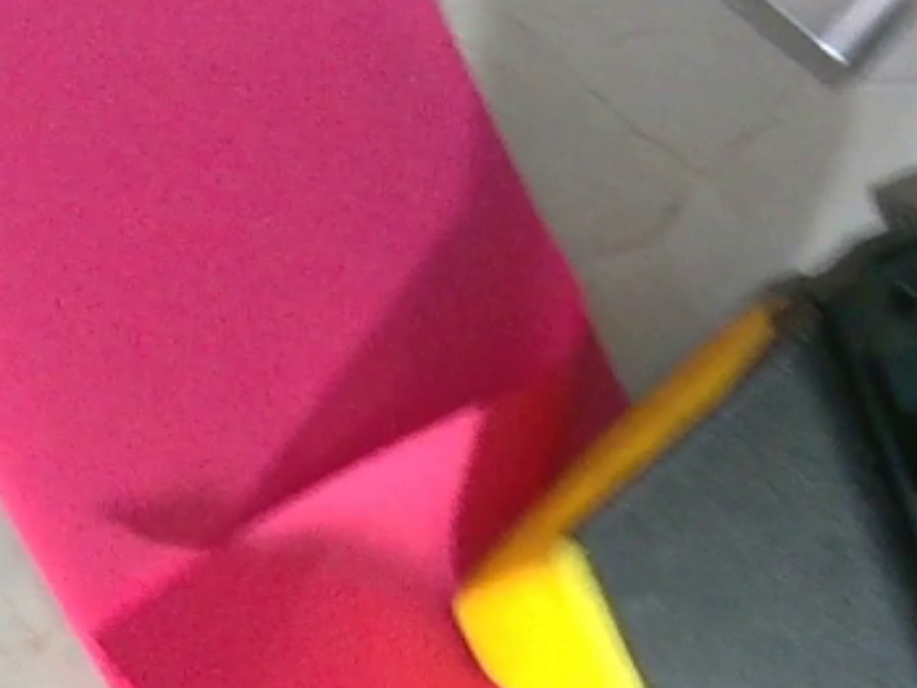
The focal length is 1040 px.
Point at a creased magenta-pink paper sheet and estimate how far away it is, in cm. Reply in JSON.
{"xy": [135, 116], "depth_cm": 14.2}
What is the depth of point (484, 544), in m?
0.161
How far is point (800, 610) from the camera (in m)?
0.116
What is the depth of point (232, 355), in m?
0.146
